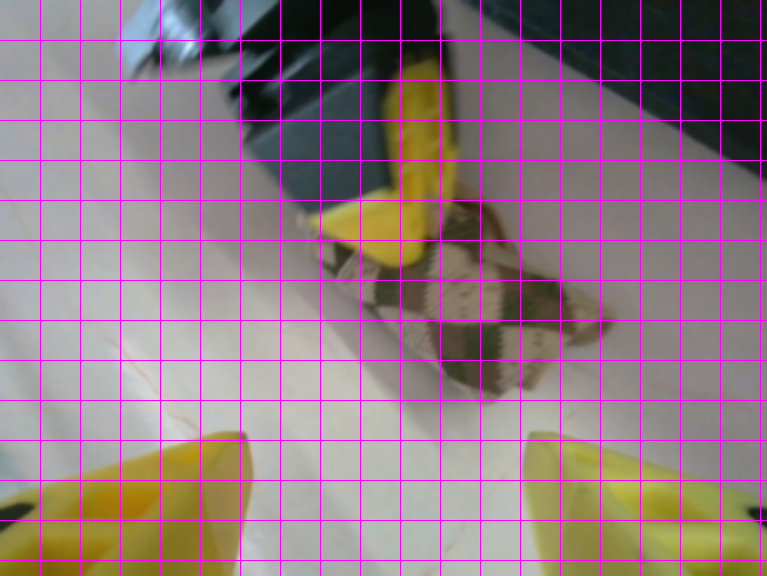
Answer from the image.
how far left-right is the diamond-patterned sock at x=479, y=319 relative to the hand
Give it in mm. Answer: 32 mm right
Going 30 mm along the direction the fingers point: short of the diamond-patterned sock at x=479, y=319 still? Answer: yes
